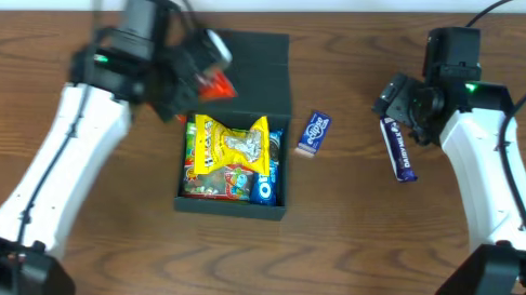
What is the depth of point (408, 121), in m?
0.741
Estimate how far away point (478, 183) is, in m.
0.494
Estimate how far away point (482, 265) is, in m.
0.429
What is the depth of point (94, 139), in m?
0.488
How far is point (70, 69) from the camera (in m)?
0.540
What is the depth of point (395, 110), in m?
0.744
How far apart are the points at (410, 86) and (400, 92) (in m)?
0.015
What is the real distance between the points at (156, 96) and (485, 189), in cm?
39.0
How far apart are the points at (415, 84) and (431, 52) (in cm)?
10.0
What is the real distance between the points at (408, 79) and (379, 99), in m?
0.054
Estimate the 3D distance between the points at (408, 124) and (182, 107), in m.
0.342
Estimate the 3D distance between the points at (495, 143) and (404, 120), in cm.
23.9
